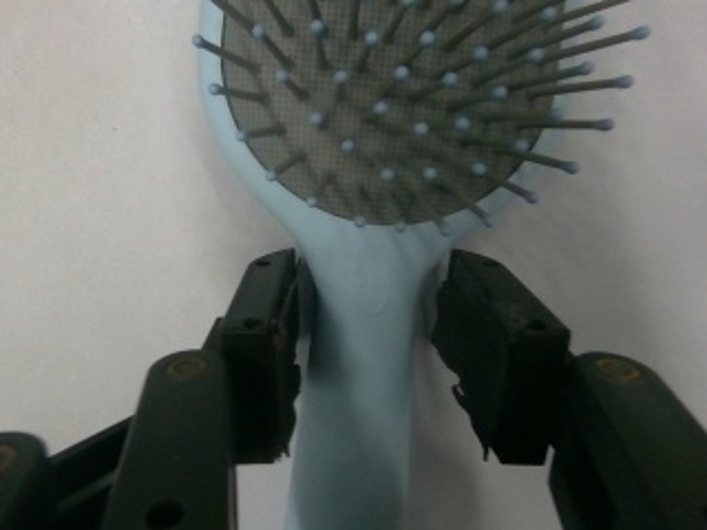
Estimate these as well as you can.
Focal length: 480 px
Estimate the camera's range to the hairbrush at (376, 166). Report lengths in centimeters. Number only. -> 7.9
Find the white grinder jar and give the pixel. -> not in the image
